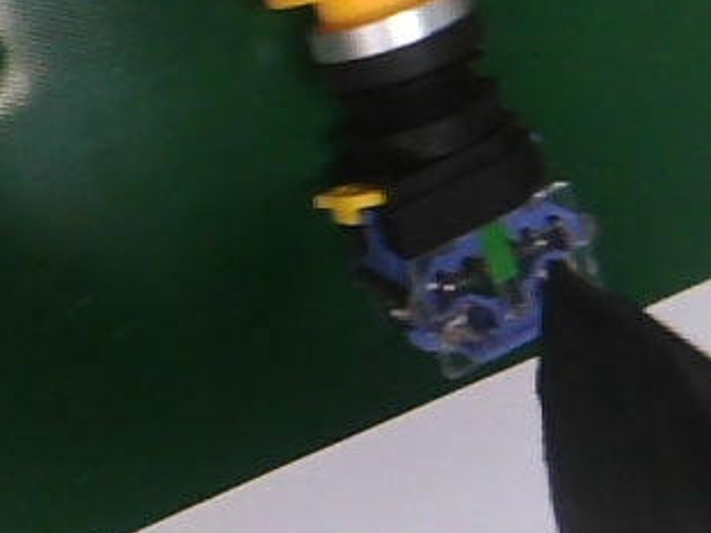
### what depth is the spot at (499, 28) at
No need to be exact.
From the lens, the spot at (499, 28) is about 215 mm away.

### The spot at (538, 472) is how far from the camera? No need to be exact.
In this image, the depth of the spot at (538, 472) is roughly 304 mm.

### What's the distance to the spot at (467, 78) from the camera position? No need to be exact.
The spot at (467, 78) lies at roughly 195 mm from the camera.

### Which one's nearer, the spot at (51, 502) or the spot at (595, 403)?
Between the spot at (51, 502) and the spot at (595, 403), the one that comes first in depth is the spot at (595, 403).

